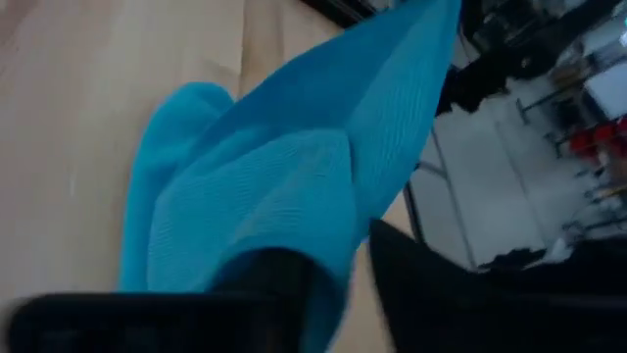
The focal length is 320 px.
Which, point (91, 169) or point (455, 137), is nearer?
point (91, 169)

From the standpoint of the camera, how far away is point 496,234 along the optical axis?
2415 millimetres

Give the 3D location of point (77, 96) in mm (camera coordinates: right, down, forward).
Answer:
(-130, -46, 172)

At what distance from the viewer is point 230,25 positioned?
0.28 m

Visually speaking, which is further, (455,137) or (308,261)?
(455,137)

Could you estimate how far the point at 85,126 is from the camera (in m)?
0.17

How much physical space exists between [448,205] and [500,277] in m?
1.37

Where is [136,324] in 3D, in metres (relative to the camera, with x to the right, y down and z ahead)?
(-0.020, 0.016, 0.034)

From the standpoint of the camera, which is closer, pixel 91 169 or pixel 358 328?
pixel 91 169

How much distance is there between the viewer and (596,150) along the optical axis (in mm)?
3521

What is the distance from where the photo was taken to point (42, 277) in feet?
0.44

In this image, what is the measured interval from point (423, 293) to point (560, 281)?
0.86 metres

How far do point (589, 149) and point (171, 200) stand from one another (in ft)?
15.36

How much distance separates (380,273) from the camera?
0.292ft

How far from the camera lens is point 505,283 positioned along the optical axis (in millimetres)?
804

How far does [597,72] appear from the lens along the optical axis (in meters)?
3.63

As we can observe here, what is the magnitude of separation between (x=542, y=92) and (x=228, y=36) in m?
4.92
